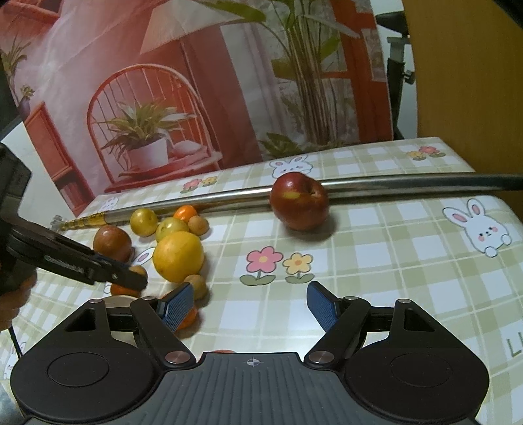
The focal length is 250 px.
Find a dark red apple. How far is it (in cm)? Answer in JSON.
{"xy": [299, 201], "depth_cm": 24.7}
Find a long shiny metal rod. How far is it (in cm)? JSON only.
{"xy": [409, 183], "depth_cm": 25.8}
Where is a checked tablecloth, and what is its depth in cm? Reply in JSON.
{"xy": [376, 262], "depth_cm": 21.8}
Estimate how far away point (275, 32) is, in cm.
44.1
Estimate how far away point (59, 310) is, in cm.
29.4
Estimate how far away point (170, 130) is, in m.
0.638
